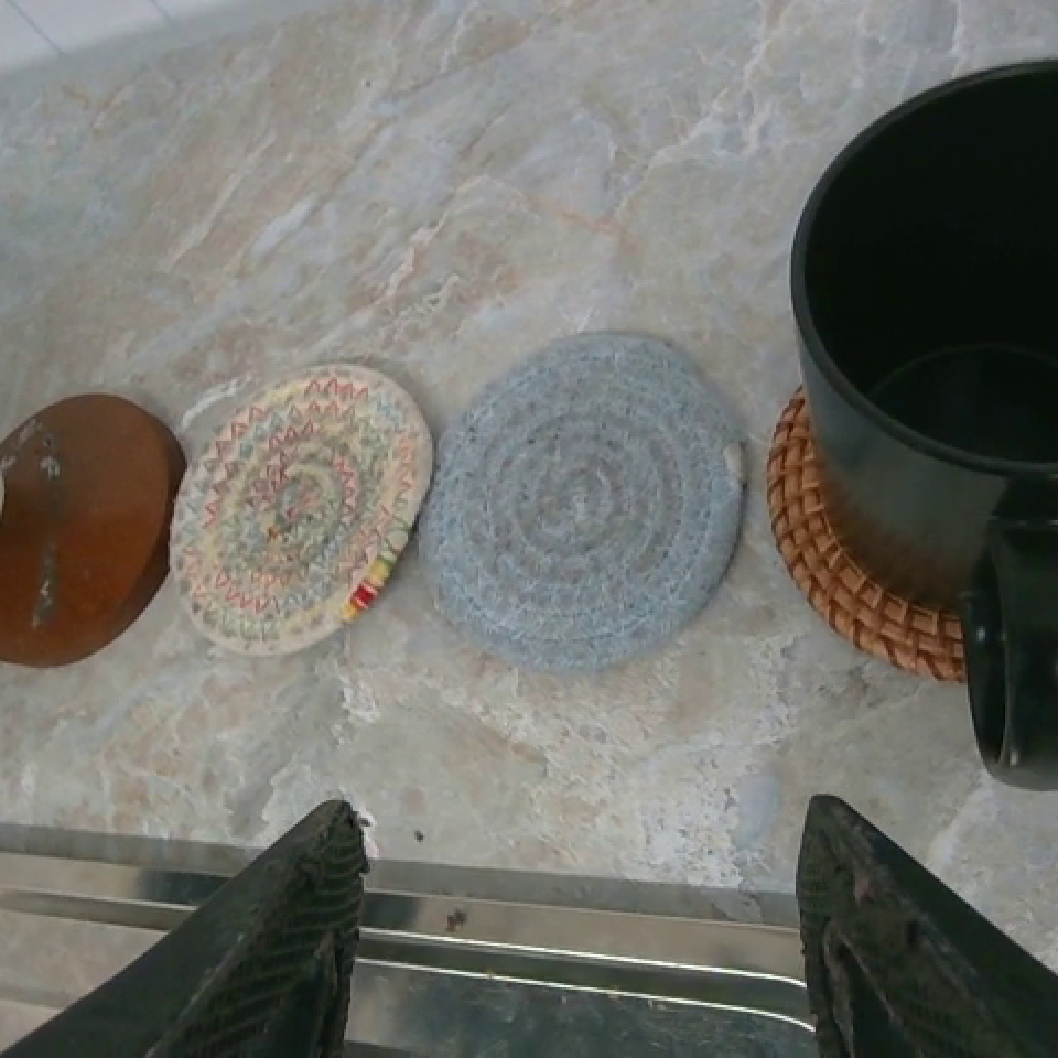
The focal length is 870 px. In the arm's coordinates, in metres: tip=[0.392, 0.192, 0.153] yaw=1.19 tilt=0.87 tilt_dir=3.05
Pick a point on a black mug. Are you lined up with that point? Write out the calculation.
Black mug: pixel (1039, 331)
Where the gripper would land if lowered vertically: (757, 855)
Offset right in the image ≈ 0.083 m
Offset up in the image ≈ 0.124 m
Image right, in the arm's axes = (cos(yaw), sin(yaw)) = (cos(1.19), sin(1.19)) = (0.372, 0.928)
Image up, in the arm's axes = (-sin(yaw), cos(yaw)) = (-0.928, 0.372)
Move = offset right × image right + offset up × image up = 0.083 × (0.372, 0.928) + 0.124 × (-0.928, 0.372) = (-0.084, 0.123) m
Goal = tip + move = (0.392, 0.192) + (-0.084, 0.123) = (0.308, 0.315) m
Distance to move = √((-0.084)² + 0.123²) = 0.149 m
Lined up (within 0.02 m)? 0.149 ≥ 0.02, so no
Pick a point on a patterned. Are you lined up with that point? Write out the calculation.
Patterned: pixel (300, 508)
Where the gripper would land if lowered vertically: (757, 855)
Offset right in the image ≈ -0.145 m
Offset up in the image ≈ 0.112 m
Image right, in the arm's axes = (cos(yaw), sin(yaw)) = (cos(1.19), sin(1.19)) = (0.372, 0.928)
Image up, in the arm's axes = (-sin(yaw), cos(yaw)) = (-0.928, 0.372)
Move = offset right × image right + offset up × image up = -0.145 × (0.372, 0.928) + 0.112 × (-0.928, 0.372) = (-0.158, -0.093) m
Goal = tip + move = (0.392, 0.192) + (-0.158, -0.093) = (0.234, 0.099) m
Distance to move = √((-0.158)² + (-0.093)²) = 0.183 m
Lined up (within 0.02 m)? 0.183 ≥ 0.02, so no
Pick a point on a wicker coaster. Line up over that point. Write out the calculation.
Wicker coaster: pixel (840, 596)
Where the gripper would land if lowered vertically: (757, 855)
Offset right in the image ≈ 0.027 m
Offset up in the image ≈ 0.065 m
Image right, in the arm's axes = (cos(yaw), sin(yaw)) = (cos(1.19), sin(1.19)) = (0.372, 0.928)
Image up, in the arm's axes = (-sin(yaw), cos(yaw)) = (-0.928, 0.372)
Move = offset right × image right + offset up × image up = 0.027 × (0.372, 0.928) + 0.065 × (-0.928, 0.372) = (-0.050, 0.049) m
Goal = tip + move = (0.392, 0.192) + (-0.050, 0.049) = (0.342, 0.241) m
Distance to move = √((-0.050)² + 0.049²) = 0.070 m
Lined up already (within 0.02 m)? 0.070 ≥ 0.02, so no
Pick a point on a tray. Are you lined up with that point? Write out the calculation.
Tray: pixel (113, 882)
Where the gripper would land if lowered vertically: (757, 855)
Offset right in the image ≈ -0.197 m
Offset up in the image ≈ -0.009 m
Image right, in the arm's axes = (cos(yaw), sin(yaw)) = (cos(1.19), sin(1.19)) = (0.372, 0.928)
Image up, in the arm's axes = (-sin(yaw), cos(yaw)) = (-0.928, 0.372)
Move = offset right × image right + offset up × image up = -0.197 × (0.372, 0.928) + (-0.009) × (-0.928, 0.372) = (-0.065, -0.186) m
Goal = tip + move = (0.392, 0.192) + (-0.065, -0.186) = (0.327, 0.006) m
Distance to move = √((-0.065)² + (-0.186)²) = 0.197 m
Lined up (within 0.02 m)? 0.197 ≥ 0.02, so no
